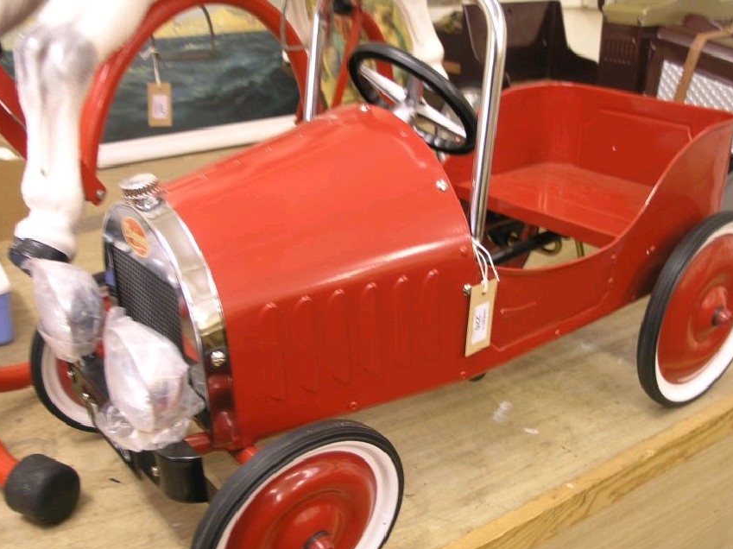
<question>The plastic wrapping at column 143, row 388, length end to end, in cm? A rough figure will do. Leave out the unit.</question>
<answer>12</answer>
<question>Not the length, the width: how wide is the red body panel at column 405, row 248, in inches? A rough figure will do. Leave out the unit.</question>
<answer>10</answer>
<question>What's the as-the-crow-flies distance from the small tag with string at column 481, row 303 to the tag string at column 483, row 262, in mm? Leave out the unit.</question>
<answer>39</answer>
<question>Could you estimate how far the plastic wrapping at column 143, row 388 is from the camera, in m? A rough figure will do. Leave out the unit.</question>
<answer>0.86</answer>
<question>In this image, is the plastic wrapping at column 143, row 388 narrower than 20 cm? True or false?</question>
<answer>true</answer>
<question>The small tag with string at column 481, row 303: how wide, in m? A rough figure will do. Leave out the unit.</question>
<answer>0.02</answer>
